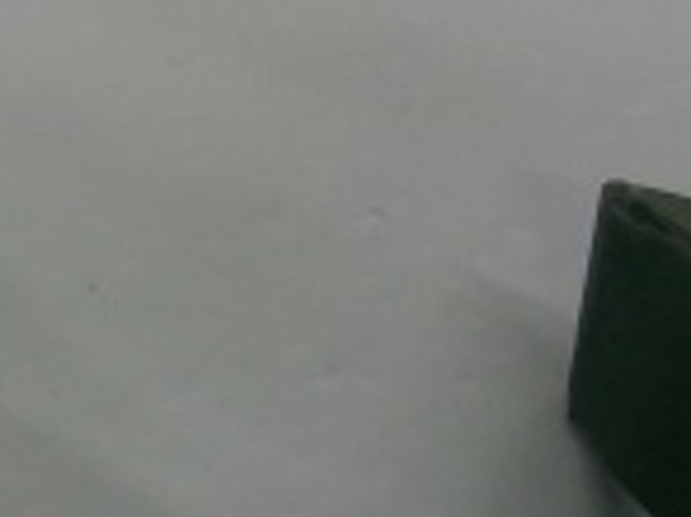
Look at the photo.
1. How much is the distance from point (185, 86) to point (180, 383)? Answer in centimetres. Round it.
4 cm
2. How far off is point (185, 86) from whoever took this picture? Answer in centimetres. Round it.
12 cm
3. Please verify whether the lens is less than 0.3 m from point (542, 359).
yes
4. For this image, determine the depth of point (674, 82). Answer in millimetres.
136 mm
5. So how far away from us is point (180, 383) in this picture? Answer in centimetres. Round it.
11 cm
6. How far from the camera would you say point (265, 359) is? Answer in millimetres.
110 mm
